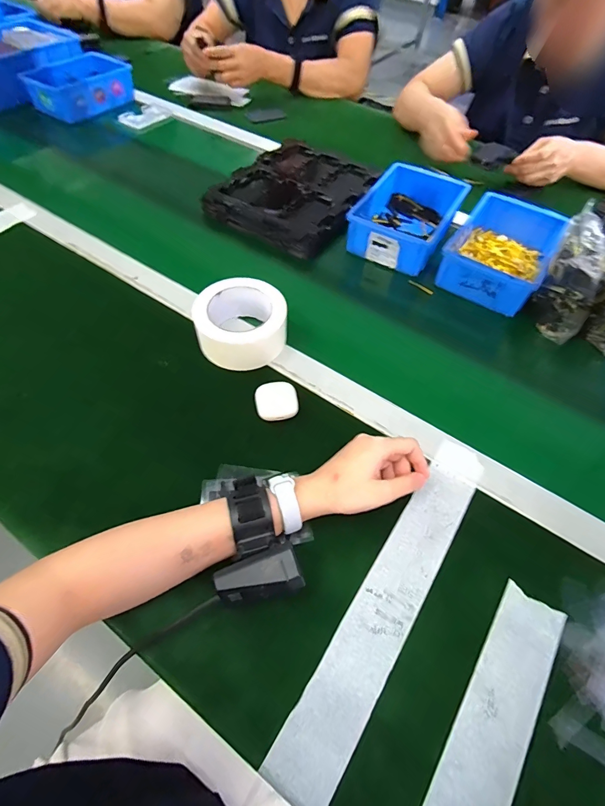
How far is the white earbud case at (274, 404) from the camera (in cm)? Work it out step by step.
Edge pixels: (254, 401), (298, 401)
Real span ~ 5.2 cm
Apparent span = 298 - 254 = 44 px
Focal length ~ 380 px
Depth = focal length * real span / apparent span = 380 * 5.2 / 44 = 44.9 cm
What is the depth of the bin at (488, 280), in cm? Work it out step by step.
Edge pixels: (523, 201), (478, 305)
Real span ~ 17.7 cm
Apparent span = sqrt((523 - 478)**2 + (305 - 201)**2) = 113 px
Depth = focal length * real span / apparent span = 380 * 17.7 / 113 = 59.5 cm
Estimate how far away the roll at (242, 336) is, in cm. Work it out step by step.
Edge pixels: (191, 319), (287, 319)
Real span ~ 12.1 cm
Apparent span = 287 - 191 = 96 px
Depth = focal length * real span / apparent span = 380 * 12.1 / 96 = 47.9 cm
